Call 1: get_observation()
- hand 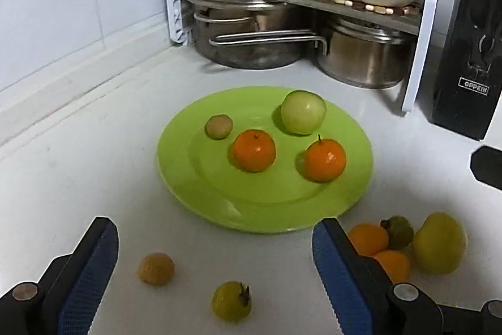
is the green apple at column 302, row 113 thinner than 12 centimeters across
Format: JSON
{"estimate": true}

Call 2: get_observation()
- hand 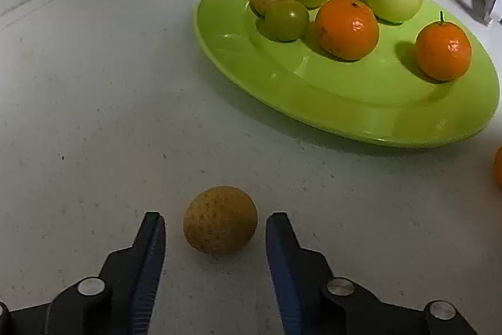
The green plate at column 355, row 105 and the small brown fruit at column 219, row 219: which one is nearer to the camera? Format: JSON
{"estimate": "small brown fruit"}

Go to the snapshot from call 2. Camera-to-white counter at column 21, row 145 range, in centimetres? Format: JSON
{"estimate_cm": 17}

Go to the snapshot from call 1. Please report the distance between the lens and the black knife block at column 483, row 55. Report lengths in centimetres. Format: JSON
{"estimate_cm": 31}

